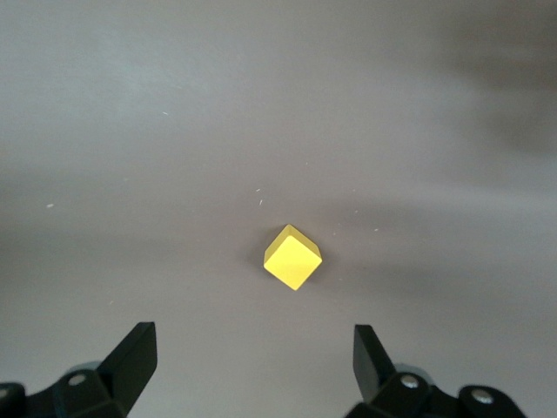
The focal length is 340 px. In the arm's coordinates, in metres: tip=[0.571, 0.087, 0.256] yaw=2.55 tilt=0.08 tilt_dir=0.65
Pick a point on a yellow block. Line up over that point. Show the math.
Yellow block: pixel (292, 257)
Going straight down, the gripper lands at: (275, 217)
Error right in the image ≈ 0.021 m
Error up in the image ≈ -0.037 m
Image right, in the arm's axes = (cos(yaw), sin(yaw)) = (cos(2.55), sin(2.55)) = (-0.830, 0.558)
Image up, in the arm's axes = (-sin(yaw), cos(yaw)) = (-0.558, -0.830)
Move = error right × image right + error up × image up = 0.021 × (-0.830, 0.558) + (-0.037) × (-0.558, -0.830) = (0.003, 0.042) m
Goal = tip + move = (0.571, 0.087) + (0.003, 0.042) = (0.574, 0.129) m
Length of the move = √(0.003² + 0.042²) = 0.042 m
Lined up to begin with (within 0.02 m)? 0.042 ≥ 0.02, so no
